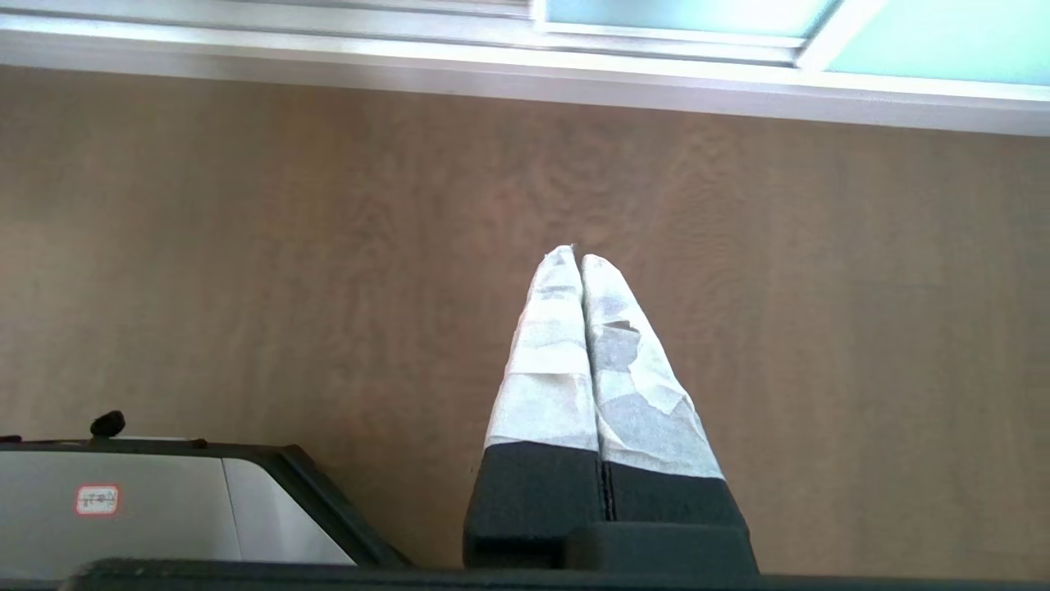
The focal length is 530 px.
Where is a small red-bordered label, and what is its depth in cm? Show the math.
Position in the image: (98, 498)
Opposite edges: (75, 500), (119, 500)
Apparent span = 119 - 75 = 44 px
Physical span ≈ 3.2 cm
Depth = focal length * physical span / apparent span = 530 * 3.2 / 44 = 38.5 cm
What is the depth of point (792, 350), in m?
0.662
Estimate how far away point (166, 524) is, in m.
0.396
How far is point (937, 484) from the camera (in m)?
0.635
